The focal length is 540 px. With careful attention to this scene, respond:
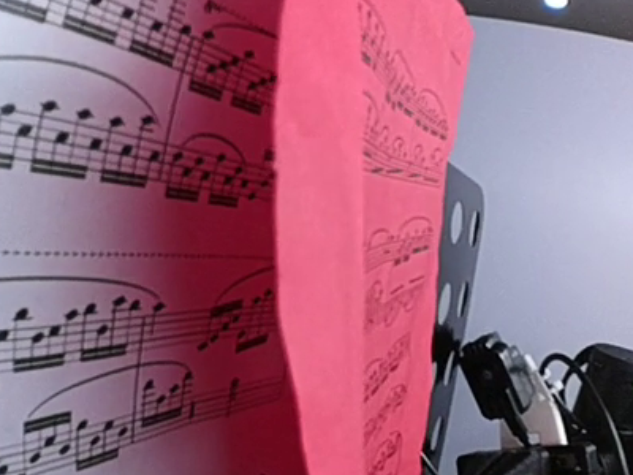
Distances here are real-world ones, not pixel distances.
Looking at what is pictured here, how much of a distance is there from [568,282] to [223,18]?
65.9 centimetres

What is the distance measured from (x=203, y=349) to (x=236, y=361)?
0.011 m

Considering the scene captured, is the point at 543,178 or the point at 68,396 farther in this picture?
the point at 543,178

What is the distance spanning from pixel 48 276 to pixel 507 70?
0.708 meters

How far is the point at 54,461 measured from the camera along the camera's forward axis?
69 millimetres

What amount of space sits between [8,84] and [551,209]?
2.248ft

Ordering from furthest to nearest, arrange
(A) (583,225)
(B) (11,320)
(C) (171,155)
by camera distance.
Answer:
1. (A) (583,225)
2. (C) (171,155)
3. (B) (11,320)

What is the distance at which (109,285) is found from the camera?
3.02 inches

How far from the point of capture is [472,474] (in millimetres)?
297

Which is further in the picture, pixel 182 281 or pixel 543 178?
pixel 543 178

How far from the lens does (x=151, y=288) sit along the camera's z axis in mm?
84

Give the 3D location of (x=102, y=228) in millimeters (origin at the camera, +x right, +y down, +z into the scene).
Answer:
(-31, -2, 74)

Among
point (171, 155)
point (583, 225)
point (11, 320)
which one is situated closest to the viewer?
point (11, 320)

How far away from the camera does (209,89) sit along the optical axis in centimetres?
8.7

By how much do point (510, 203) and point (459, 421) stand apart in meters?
0.311

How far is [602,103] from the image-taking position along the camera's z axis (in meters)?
0.623

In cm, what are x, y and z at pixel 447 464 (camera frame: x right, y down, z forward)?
(18.6, 32.5, 71.1)

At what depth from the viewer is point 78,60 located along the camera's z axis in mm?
65

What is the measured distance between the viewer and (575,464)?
0.936ft

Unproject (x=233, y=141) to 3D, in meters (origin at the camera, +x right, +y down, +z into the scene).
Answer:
(-0.015, -0.017, 0.096)

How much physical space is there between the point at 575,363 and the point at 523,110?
0.404 m

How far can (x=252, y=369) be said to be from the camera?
0.112 meters
